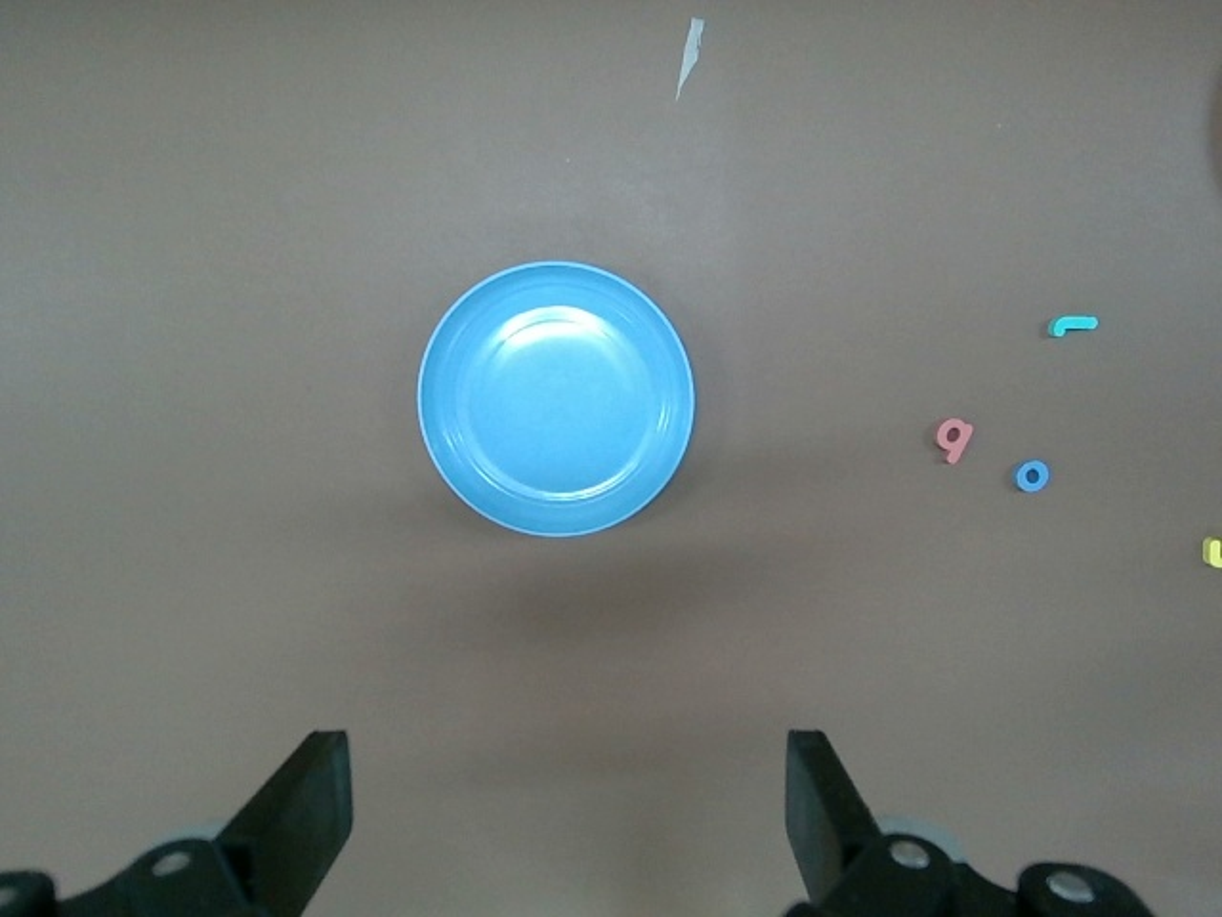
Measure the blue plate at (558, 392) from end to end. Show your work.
Actual span ≈ 19.7 cm
Edge pixels: (419, 399), (694, 399)
Span in the image = 694 − 419 = 275 px
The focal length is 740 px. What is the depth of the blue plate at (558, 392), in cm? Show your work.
Depth = focal length × actual span ÷ span in the image = 740 × 19.7 ÷ 275 = 53.0 cm
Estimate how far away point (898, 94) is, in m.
0.52
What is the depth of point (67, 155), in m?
0.51
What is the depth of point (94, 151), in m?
0.51
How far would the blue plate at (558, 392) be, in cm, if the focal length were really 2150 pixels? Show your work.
Depth = focal length × actual span ÷ span in the image = 2150 × 19.7 ÷ 275 = 154.0 cm
